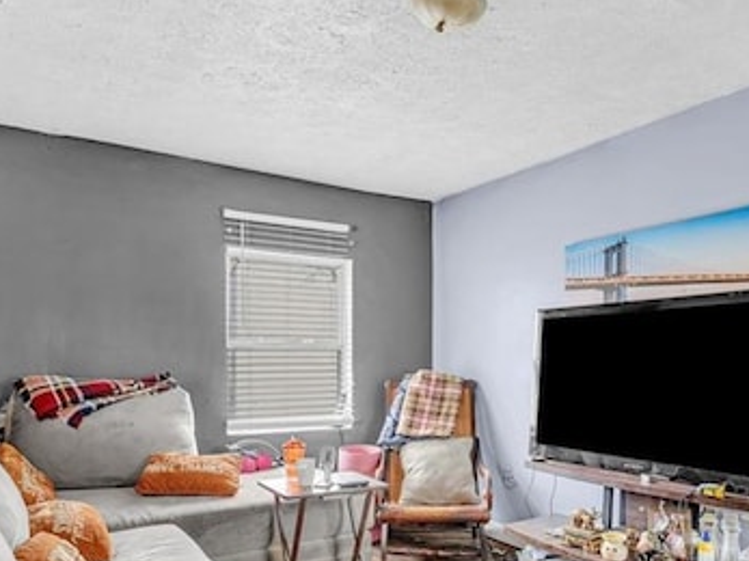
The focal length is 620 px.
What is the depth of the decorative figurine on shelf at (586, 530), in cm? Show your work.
Endpoints: (583, 508), (583, 550)
True size ≈ 20.6 cm
Size in the image = 550 - 508 = 42 px
Depth = focal length · true size / size in the image = 620 · 20.6 / 42 = 304.1 cm
